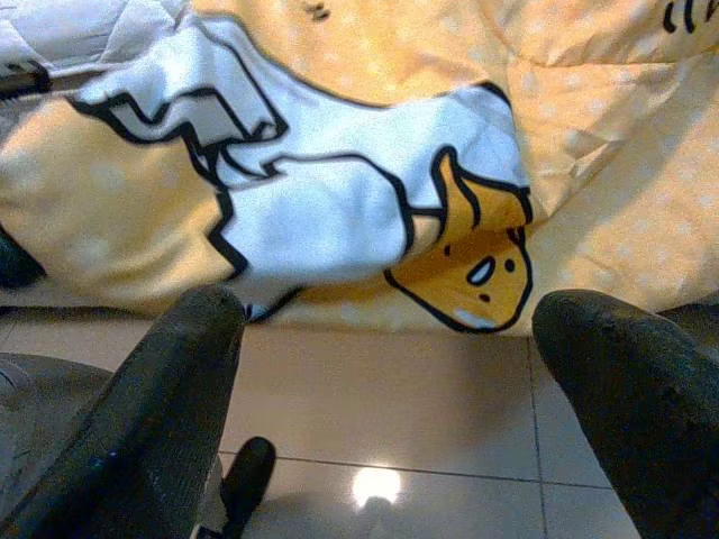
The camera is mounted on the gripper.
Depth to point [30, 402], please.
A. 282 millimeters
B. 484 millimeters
A

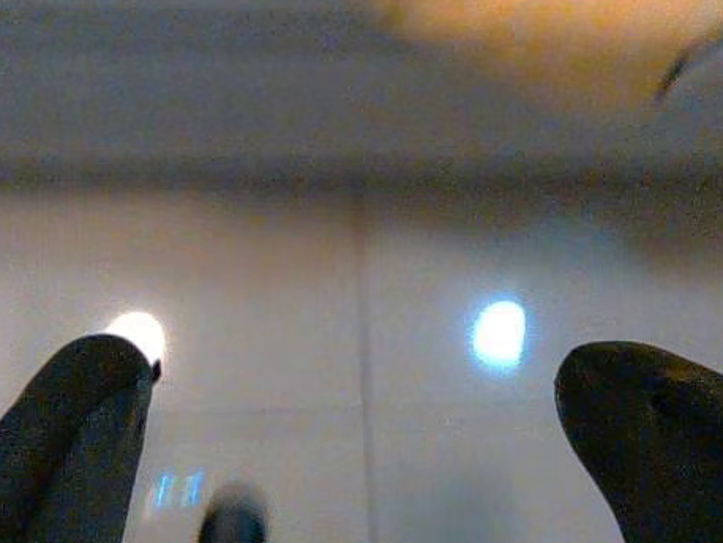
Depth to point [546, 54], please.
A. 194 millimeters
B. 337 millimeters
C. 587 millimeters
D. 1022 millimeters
B

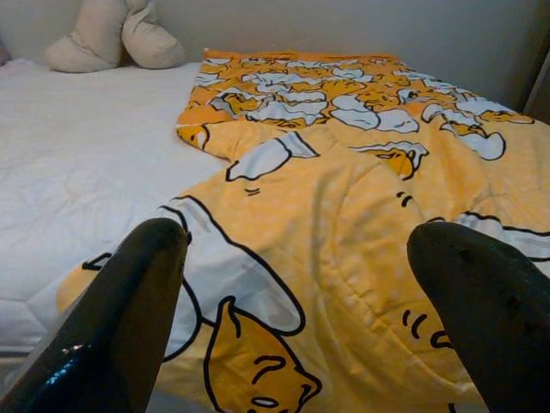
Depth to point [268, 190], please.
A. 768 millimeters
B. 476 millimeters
B

